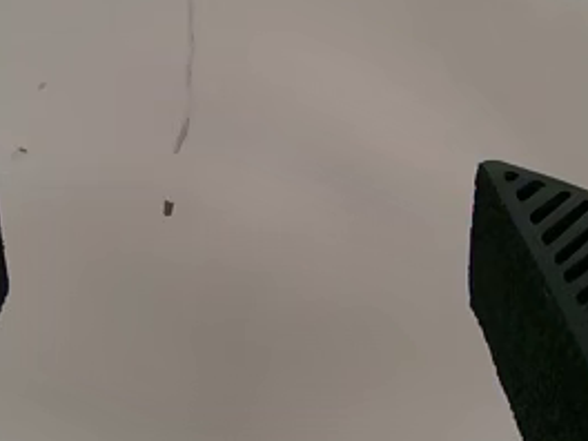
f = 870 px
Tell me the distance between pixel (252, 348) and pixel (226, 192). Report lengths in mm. Estimated: 65 millimeters.
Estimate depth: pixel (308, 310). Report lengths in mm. Looks like 335 millimeters.
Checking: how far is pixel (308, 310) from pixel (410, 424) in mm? Close to 57 millimeters.
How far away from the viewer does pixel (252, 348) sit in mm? About 319 millimeters from the camera.
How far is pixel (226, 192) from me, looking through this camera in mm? Looks like 347 millimeters.
